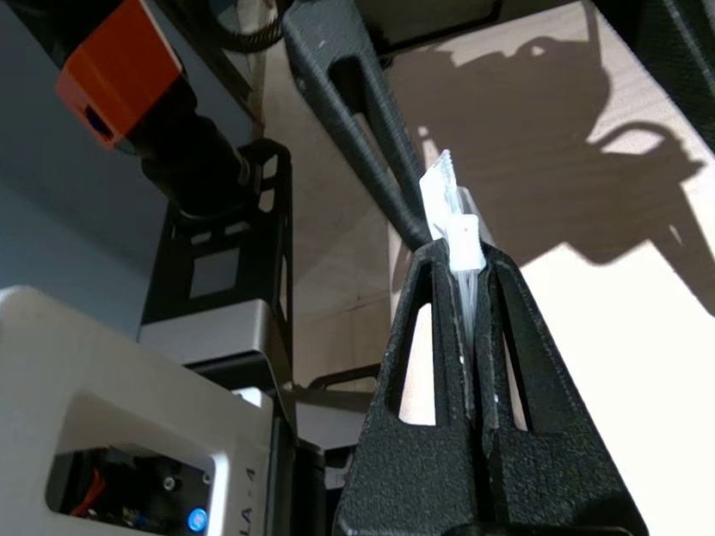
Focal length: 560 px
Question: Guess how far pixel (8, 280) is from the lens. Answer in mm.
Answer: 1217 mm

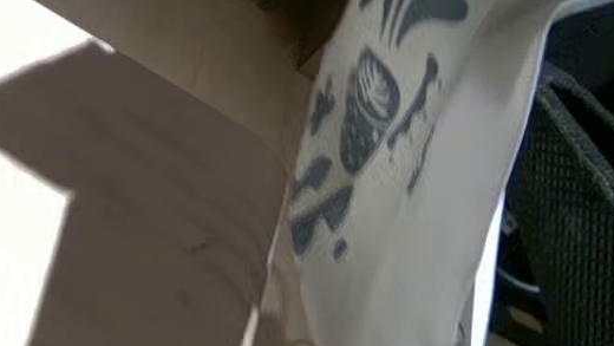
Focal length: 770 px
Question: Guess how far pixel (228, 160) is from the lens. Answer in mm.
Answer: 323 mm

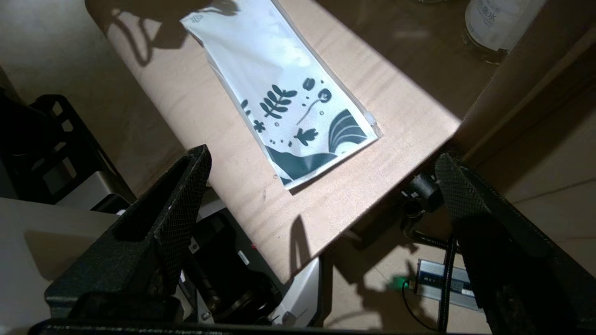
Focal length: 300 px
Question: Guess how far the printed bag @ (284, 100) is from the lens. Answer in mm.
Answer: 290 mm

